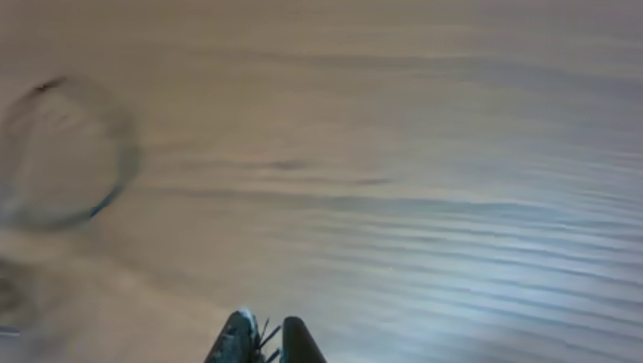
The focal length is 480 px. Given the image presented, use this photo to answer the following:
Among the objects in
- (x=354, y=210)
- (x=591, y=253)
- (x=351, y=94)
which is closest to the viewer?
(x=591, y=253)

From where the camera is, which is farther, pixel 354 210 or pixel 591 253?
pixel 354 210

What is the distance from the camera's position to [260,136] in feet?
1.266

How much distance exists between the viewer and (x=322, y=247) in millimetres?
343

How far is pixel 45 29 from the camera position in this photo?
512 millimetres

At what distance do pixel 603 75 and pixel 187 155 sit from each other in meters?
0.308

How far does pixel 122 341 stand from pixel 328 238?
182 millimetres

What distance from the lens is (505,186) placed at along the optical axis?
12.62 inches

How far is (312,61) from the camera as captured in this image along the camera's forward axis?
393mm

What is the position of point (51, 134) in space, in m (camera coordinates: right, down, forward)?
(-0.272, -0.047, 0.459)

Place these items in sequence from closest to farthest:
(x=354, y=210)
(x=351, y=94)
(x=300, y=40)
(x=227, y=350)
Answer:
(x=227, y=350) → (x=354, y=210) → (x=351, y=94) → (x=300, y=40)

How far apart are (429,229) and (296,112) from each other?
138 millimetres

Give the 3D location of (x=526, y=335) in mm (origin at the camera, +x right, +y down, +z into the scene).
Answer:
(117, 88, 292)

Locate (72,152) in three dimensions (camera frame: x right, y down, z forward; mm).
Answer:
(-240, -28, 442)

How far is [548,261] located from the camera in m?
0.300

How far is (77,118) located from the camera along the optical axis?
0.454 meters

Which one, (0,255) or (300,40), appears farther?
(0,255)

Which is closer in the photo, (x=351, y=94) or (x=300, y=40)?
(x=351, y=94)

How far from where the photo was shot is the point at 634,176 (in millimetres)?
302

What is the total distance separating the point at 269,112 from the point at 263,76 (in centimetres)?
3.5

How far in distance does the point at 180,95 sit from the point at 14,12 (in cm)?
30.1

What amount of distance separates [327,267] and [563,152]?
0.168 metres

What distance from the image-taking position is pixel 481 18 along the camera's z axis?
0.360 m
